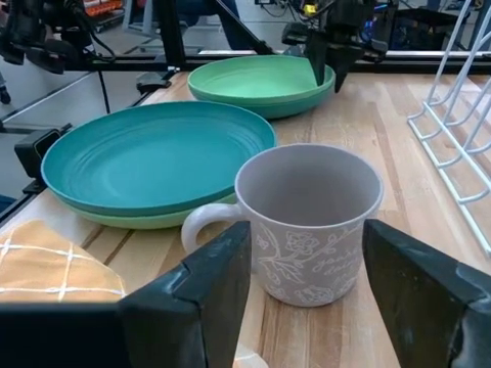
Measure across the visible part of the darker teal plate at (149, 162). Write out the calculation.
Actual span ≈ 25.1 cm
Edges: (44, 179), (276, 138)
Apparent span = √((276 - 44)² + (179 - 138)²) = 236 px
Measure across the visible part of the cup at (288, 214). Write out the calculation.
Actual span ≈ 12.1 cm
Edges: (257, 276), (325, 145)
Apparent span = √((325 - 257)² + (276 - 145)²) = 148 px
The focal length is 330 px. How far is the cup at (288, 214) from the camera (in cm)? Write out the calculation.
Depth = focal length × actual span / apparent span = 330 × 12.1 / 148 = 27.0 cm
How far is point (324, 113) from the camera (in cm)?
56.0
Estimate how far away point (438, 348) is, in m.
0.066
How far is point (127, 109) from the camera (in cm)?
46.5
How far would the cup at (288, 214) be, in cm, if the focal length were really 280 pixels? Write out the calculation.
Depth = focal length × actual span / apparent span = 280 × 12.1 / 148 = 22.9 cm
